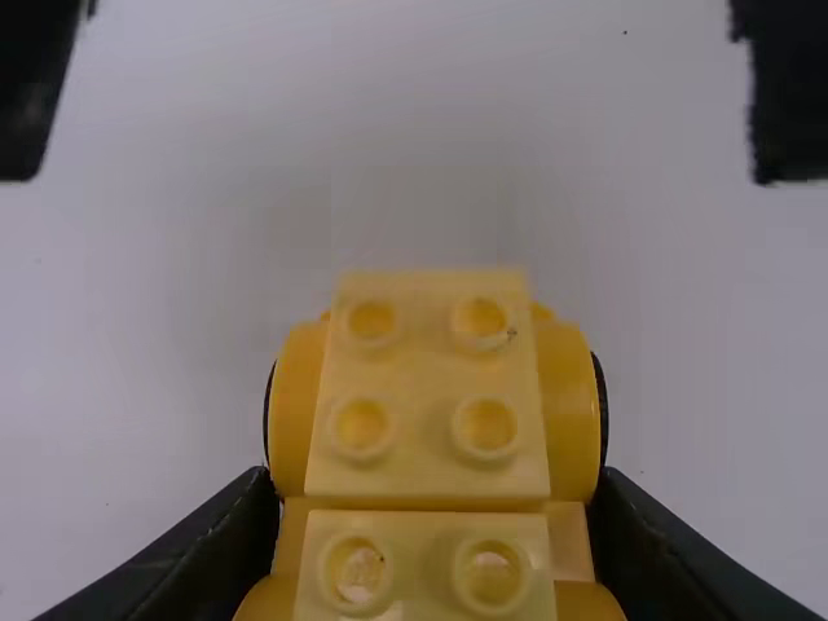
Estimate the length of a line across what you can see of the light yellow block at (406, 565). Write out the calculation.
Physical span ≈ 3.0 cm
Endpoints: (302, 565), (549, 565)
Apparent span = 549 - 302 = 247 px
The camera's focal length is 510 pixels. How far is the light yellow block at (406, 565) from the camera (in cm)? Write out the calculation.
Distance = focal length * physical span / apparent span = 510 * 3.0 / 247 = 6.2 cm
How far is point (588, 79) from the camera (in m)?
0.188
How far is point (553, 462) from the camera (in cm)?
7.8
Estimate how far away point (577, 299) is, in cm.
13.3
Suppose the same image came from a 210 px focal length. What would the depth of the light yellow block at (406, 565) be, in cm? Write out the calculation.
Distance = focal length * physical span / apparent span = 210 * 3.0 / 247 = 2.6 cm
